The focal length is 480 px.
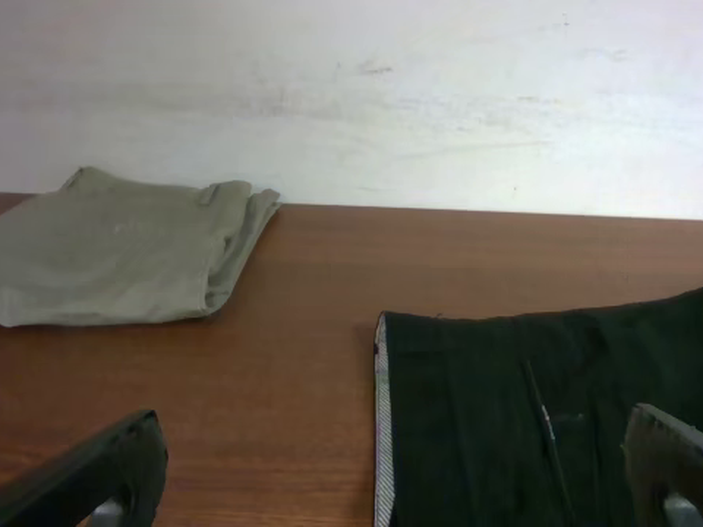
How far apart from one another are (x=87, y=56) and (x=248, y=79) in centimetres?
18.7

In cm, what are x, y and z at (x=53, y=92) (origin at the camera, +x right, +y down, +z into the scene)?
(-35.8, -20.6, 60.9)

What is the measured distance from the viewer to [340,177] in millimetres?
619

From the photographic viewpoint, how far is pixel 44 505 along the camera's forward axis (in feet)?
0.225

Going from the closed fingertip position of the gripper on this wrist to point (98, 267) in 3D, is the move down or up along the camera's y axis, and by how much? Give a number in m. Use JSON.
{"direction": "up", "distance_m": 0.031}

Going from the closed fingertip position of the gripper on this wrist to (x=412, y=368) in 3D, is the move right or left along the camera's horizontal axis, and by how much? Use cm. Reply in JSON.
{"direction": "right", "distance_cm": 3.6}

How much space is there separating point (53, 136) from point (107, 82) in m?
0.111

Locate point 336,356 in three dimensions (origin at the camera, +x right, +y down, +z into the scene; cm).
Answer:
(-1.1, 7.3, 37.6)

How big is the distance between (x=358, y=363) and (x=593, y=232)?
37.1cm

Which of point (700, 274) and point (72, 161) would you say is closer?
point (700, 274)

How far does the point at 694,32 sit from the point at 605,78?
0.101m

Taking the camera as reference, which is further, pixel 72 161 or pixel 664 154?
pixel 72 161

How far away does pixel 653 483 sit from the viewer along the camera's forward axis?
0.080 meters

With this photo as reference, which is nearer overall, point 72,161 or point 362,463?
point 362,463

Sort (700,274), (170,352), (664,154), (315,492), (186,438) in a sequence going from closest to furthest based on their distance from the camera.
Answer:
(315,492), (186,438), (170,352), (700,274), (664,154)

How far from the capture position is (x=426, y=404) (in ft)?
1.037

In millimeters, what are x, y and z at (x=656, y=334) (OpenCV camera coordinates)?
(257, 60, 375)

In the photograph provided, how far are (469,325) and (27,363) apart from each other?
0.338 meters

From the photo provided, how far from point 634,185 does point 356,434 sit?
49.6 centimetres

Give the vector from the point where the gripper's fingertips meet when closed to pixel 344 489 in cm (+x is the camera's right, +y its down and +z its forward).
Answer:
(-1.2, 9.7, 18.0)

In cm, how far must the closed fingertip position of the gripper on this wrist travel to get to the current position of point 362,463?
21.5

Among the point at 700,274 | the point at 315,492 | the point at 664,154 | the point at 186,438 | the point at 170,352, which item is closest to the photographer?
the point at 315,492

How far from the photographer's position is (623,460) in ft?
0.913

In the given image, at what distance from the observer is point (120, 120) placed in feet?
2.022

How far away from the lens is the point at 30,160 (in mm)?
658

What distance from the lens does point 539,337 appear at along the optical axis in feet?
1.227

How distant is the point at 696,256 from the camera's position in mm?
502
